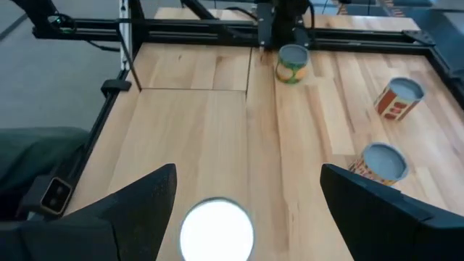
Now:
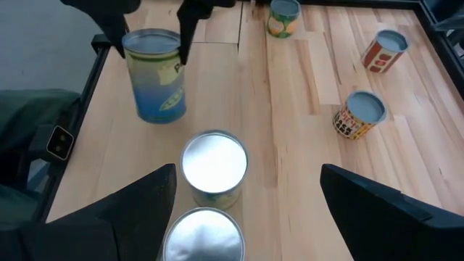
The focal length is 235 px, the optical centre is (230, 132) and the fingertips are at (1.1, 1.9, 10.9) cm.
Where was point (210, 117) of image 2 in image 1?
[215, 169]
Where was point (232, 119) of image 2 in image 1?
[239, 166]
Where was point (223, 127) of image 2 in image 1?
[229, 180]
